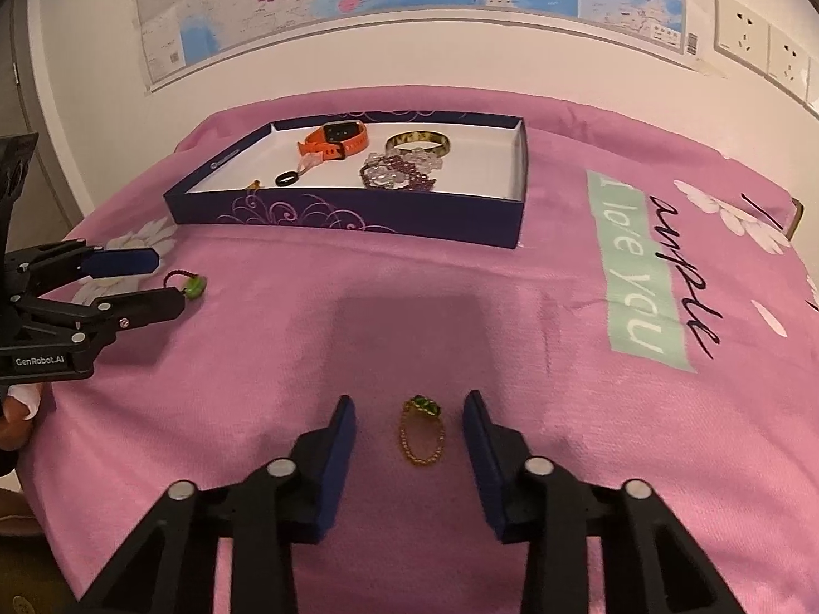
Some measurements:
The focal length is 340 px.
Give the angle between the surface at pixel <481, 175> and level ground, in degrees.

2°

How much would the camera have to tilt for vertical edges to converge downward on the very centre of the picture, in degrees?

44°

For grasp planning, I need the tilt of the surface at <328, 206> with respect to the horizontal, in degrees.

88°

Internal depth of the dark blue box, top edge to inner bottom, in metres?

0.03 m

